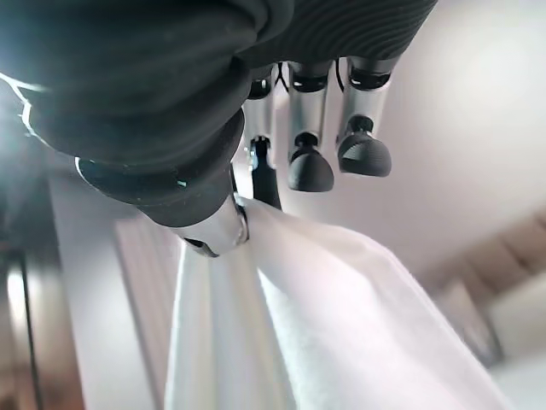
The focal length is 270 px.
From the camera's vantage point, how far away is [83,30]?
1.41 inches

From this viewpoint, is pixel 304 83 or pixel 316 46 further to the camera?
pixel 304 83

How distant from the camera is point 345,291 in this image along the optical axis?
8.6 cm

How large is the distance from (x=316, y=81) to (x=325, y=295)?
9.0 cm

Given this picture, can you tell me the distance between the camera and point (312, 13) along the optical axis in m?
0.067

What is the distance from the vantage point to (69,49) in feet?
0.120

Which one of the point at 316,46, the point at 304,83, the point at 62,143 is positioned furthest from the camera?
the point at 304,83

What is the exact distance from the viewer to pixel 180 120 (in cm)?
5.0

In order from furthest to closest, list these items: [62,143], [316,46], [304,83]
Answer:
1. [304,83]
2. [316,46]
3. [62,143]

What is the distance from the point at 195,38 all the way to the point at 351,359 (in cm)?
8.6

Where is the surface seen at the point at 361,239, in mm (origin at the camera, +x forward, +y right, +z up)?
(93, 35, -7)

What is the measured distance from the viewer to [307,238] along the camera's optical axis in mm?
93

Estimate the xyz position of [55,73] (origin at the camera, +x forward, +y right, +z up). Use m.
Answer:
(0.039, -0.030, 0.021)

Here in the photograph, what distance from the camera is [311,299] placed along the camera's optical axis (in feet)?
0.278

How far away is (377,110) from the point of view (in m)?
0.129

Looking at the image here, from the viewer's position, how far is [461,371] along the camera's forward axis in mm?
77

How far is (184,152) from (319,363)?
2.69 inches

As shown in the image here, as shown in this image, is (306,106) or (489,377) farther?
(306,106)

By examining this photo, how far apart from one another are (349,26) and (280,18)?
0.023 metres

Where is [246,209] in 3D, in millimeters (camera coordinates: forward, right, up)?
(99, -5, 3)

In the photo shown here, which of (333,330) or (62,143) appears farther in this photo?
(333,330)

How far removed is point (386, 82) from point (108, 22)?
116 mm

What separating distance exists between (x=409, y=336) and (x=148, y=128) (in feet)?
0.295
